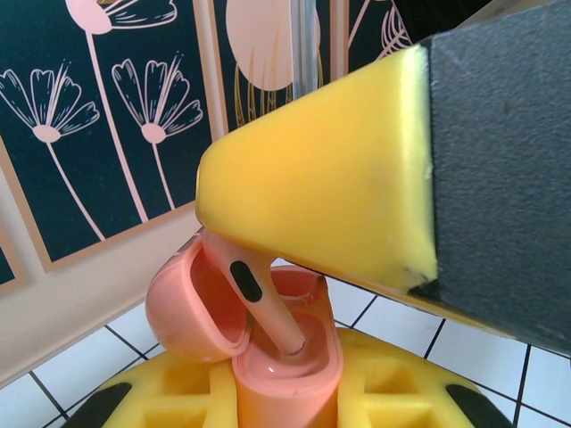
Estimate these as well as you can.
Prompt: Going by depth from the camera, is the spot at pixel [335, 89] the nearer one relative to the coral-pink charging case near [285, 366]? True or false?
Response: true

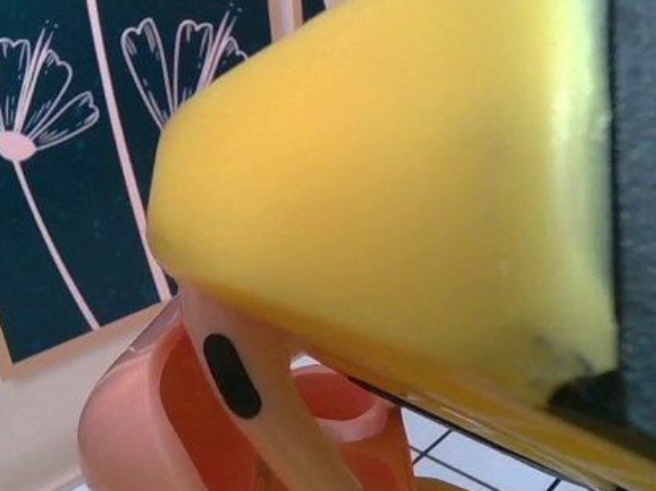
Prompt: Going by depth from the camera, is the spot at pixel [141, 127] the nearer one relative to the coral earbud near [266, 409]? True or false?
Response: false

